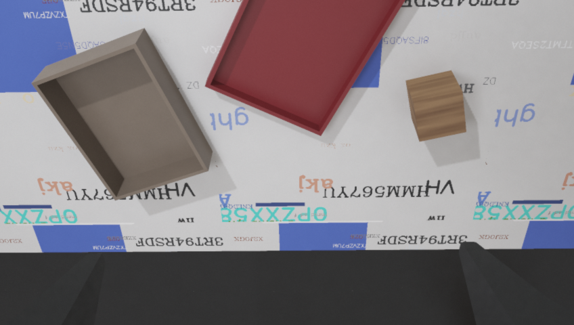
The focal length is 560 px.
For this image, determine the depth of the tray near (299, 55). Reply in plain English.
The tray near (299, 55) appears at a camera distance of 43.1 centimeters.
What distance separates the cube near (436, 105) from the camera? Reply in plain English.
From where the picture was taken, the cube near (436, 105) is about 41.7 centimeters away.
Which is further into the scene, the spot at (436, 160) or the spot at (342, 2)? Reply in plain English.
In terms of distance to the camera, between the spot at (436, 160) and the spot at (342, 2) the larger belongs to the spot at (436, 160).
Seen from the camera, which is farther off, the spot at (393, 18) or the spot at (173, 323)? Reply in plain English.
For the spot at (393, 18) versus the spot at (173, 323), the deeper object is the spot at (173, 323).
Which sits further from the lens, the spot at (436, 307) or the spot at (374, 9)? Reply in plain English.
Ranking the spot at (374, 9) and the spot at (436, 307) by depth, the farther comes out as the spot at (436, 307).
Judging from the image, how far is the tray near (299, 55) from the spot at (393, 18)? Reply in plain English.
The spot at (393, 18) lies at a distance from the tray near (299, 55) of about 7.6 centimeters.
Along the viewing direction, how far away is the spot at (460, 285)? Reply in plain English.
The spot at (460, 285) appears at a camera distance of 158.4 centimeters.
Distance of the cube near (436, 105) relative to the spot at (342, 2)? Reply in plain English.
Measured in 3D, the distance from the spot at (342, 2) to the cube near (436, 105) is 10.4 centimeters.
